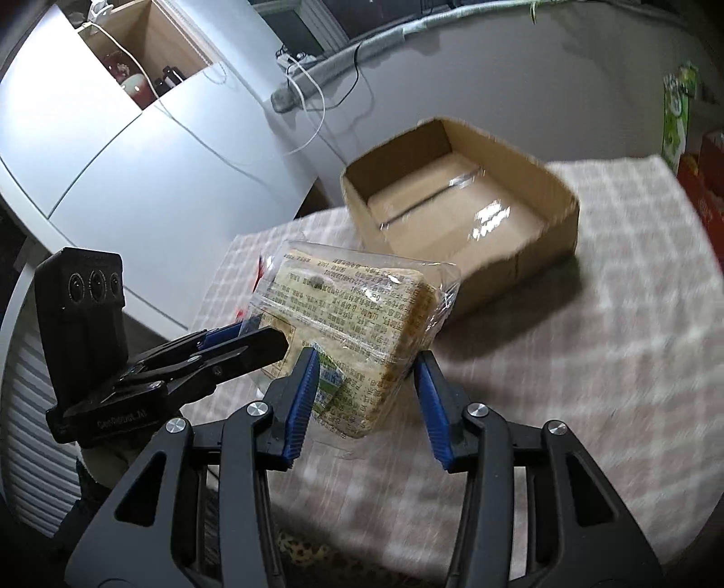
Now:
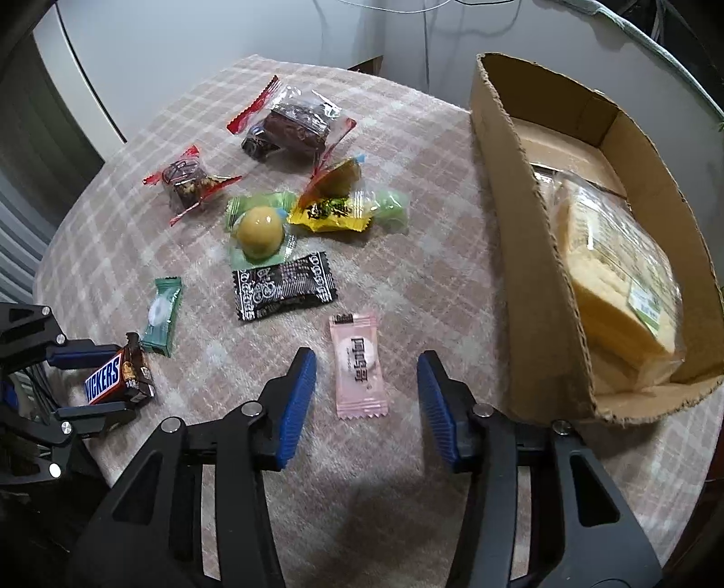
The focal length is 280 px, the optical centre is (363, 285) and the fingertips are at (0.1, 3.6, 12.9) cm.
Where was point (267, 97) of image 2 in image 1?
[263, 265]
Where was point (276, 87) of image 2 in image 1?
[264, 255]
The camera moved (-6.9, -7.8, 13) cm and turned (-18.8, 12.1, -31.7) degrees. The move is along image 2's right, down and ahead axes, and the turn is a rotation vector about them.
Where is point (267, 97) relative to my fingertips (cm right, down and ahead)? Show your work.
In image 1: (263, 265)
Lens distortion: too large to triangulate
Estimated depth ≈ 14.6 cm
Right of the camera ≈ -6.4 cm
Down from the camera ≈ -12.4 cm
From the fingertips = (right, down, depth) − fingertips = (-6.4, -12.4, 14.6) − (0.1, 3.6, 12.9) = (-6.5, -16.0, 1.7) cm
Would closing now pinch that exact spot? no
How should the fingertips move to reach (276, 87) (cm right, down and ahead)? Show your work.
In image 1: (264, 255)
Lens distortion: too large to triangulate
Estimated depth ≈ 14.7 cm
Right of the camera ≈ -5.9 cm
Down from the camera ≈ -13.4 cm
From the fingertips = (right, down, depth) − fingertips = (-5.9, -13.4, 14.7) − (0.1, 3.6, 12.9) = (-6.0, -17.0, 1.8) cm
Would closing now pinch that exact spot? no
